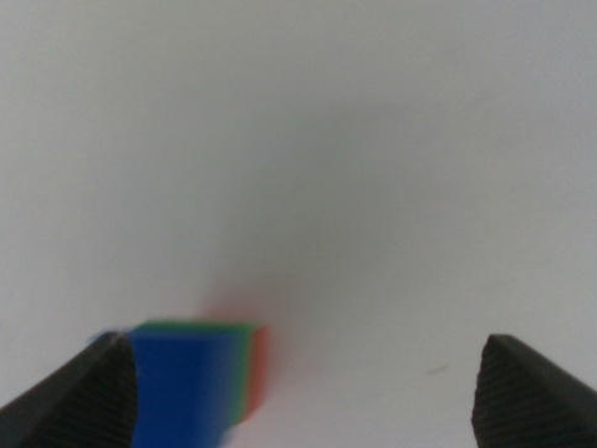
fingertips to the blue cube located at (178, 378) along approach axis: 0.10m.
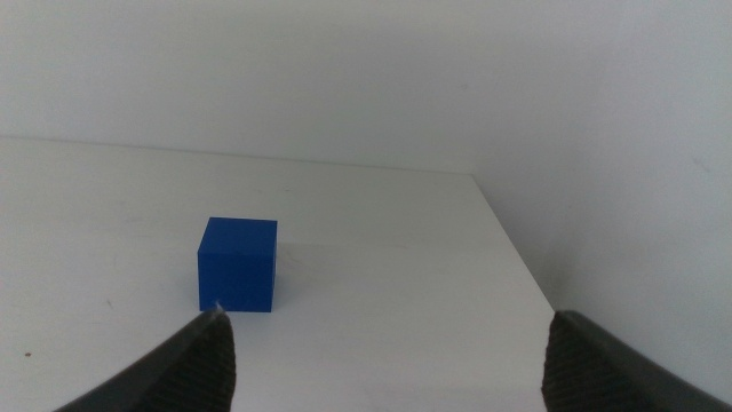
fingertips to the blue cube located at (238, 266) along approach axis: 0.23m.
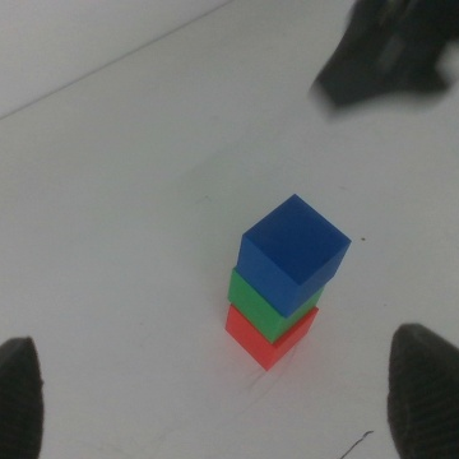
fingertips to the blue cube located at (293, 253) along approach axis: 0.23m.
